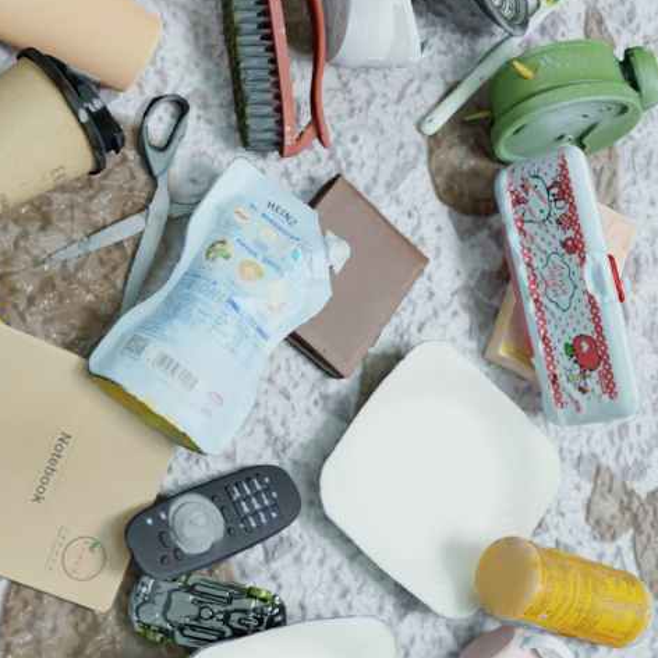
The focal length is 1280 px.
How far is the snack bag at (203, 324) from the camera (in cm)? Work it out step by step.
Edge pixels: (302, 201), (144, 421)
True size: about 18.1 cm
Apparent size = sqrt((302 - 144)^2 + (421 - 201)^2) = 271 px
Depth = focal length * true size / apparent size = 1280 * 18.1 / 271 = 85.5 cm
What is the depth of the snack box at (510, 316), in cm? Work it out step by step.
Edge pixels: (614, 209), (497, 366)
True size: about 15.4 cm
Apparent size = sqrt((614 - 497)^2 + (366 - 209)^2) = 196 px
Depth = focal length * true size / apparent size = 1280 * 15.4 / 196 = 100.6 cm
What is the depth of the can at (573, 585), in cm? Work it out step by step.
Edge pixels: (477, 567), (649, 623)
True size: about 13.0 cm
Apparent size = sqrt((649 - 477)^2 + (623 - 567)^2) = 181 px
Depth = focal length * true size / apparent size = 1280 * 13.0 / 181 = 91.9 cm
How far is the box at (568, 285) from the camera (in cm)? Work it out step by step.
Edge pixels: (538, 153), (602, 422)
True size: about 20.4 cm
Apparent size = sqrt((602 - 538)^2 + (422 - 153)^2) = 277 px
Depth = focal length * true size / apparent size = 1280 * 20.4 / 277 = 94.3 cm
